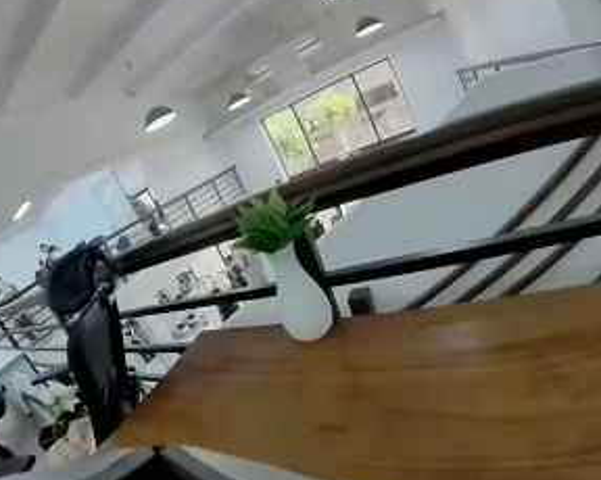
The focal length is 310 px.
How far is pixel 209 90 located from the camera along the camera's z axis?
280.66 inches

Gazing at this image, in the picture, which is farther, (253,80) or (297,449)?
(253,80)

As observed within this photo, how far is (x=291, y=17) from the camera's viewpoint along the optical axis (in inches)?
233.96

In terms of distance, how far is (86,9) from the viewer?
3081 millimetres

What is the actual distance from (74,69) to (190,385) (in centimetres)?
550.5

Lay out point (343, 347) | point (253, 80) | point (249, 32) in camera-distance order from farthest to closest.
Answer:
point (253, 80) > point (249, 32) > point (343, 347)

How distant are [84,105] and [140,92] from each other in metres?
1.289

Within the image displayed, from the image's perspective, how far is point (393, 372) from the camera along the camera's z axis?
1.722 ft

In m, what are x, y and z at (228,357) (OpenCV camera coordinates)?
(-0.156, 0.276, 0.700)

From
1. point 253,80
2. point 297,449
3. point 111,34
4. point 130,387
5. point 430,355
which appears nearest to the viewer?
point 297,449

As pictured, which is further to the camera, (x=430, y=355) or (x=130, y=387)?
(x=130, y=387)

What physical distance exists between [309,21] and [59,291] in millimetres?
7184

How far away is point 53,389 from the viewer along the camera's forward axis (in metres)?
0.880

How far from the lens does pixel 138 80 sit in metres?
5.296

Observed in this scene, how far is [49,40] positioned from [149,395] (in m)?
4.816

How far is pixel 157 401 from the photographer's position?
0.600 metres

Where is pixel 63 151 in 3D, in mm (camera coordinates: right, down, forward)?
(-3767, -1704, 4264)

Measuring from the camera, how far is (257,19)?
560.7 cm

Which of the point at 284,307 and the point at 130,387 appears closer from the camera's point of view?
the point at 284,307

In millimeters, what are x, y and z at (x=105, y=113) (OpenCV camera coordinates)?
(-3364, -2540, 5010)

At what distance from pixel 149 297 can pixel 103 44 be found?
4.408 metres

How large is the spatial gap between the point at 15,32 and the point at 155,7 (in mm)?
1968

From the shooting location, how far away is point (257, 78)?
6.886 m
